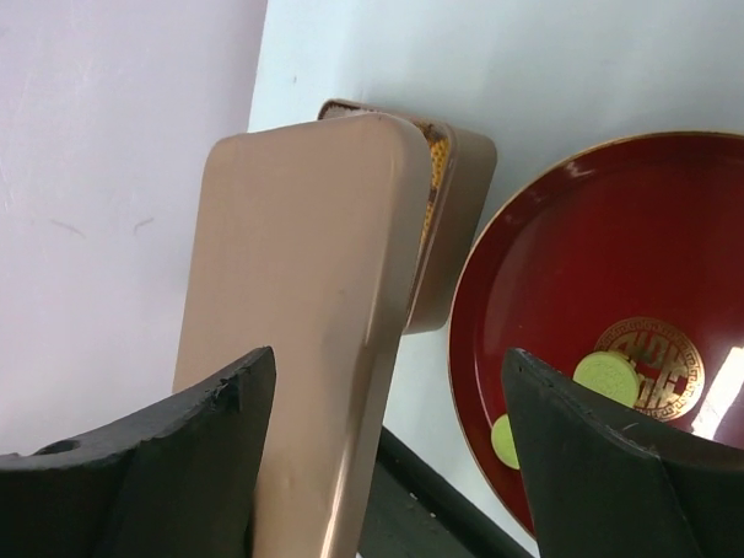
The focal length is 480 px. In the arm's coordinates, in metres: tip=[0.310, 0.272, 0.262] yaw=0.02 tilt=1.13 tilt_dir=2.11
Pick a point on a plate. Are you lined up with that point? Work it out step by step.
Plate: pixel (639, 251)
Where the gripper would land if lowered vertically: (388, 352)
Offset right in the image ≈ -0.009 m (as if seen from straight overhead; perspective puts the point's pixel right of the landing spot)
Offset up in the image ≈ 0.049 m
Image right, in the arm's axes = (cos(yaw), sin(yaw)) = (cos(0.02), sin(0.02)) = (1.000, 0.020)
Image up, in the arm's axes = (-sin(yaw), cos(yaw)) = (-0.020, 1.000)
Move = offset right × image right + offset up × image up = -0.009 × (1.000, 0.020) + 0.049 × (-0.020, 1.000) = (-0.010, 0.049) m
Goal = tip + move = (0.310, 0.272) + (-0.010, 0.049) = (0.300, 0.321) m
Distance to move = √((-0.010)² + 0.049²) = 0.050 m
Lined up (within 0.02 m)? 0.050 ≥ 0.02, so no
